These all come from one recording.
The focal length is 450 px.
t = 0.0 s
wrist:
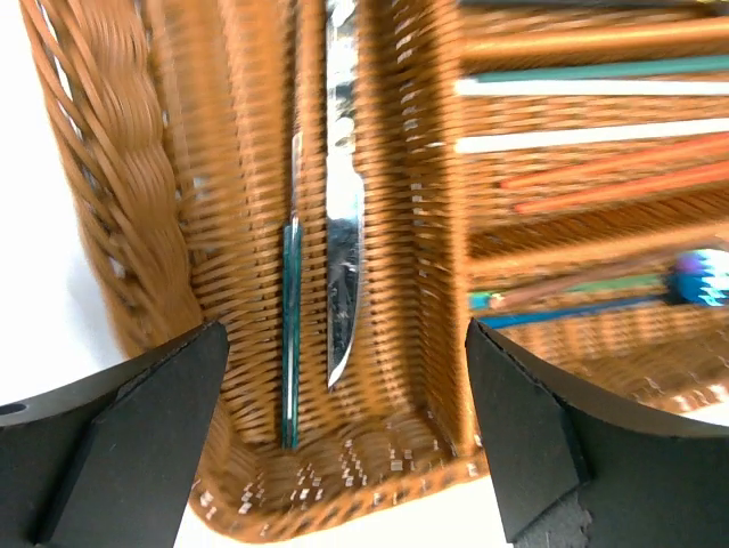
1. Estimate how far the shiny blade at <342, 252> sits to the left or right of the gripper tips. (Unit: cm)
Looks like 0.5cm left.
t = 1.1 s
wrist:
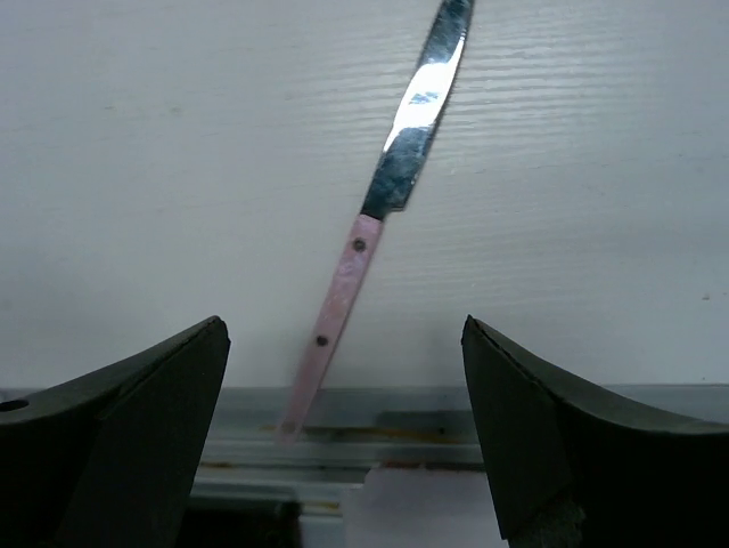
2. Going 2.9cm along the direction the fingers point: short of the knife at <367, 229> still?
Yes
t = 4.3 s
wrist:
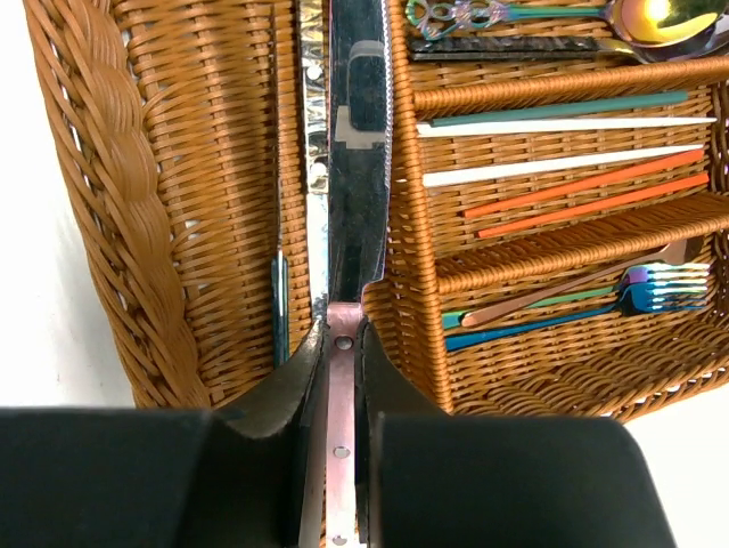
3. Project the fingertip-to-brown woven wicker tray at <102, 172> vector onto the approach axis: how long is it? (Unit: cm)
Around 4.7cm forward.
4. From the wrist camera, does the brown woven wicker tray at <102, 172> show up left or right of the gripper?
Pretty sure it's left.
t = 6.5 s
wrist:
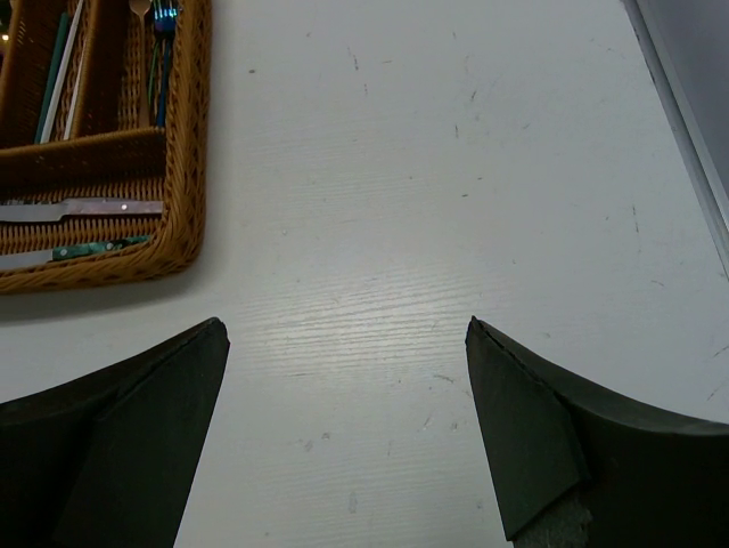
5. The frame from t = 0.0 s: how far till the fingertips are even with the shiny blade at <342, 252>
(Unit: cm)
Approximately 6.4cm.
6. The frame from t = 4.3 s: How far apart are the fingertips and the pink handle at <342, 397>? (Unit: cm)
approx 3.1cm
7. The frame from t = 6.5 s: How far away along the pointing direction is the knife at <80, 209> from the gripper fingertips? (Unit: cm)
It's 23.0cm.
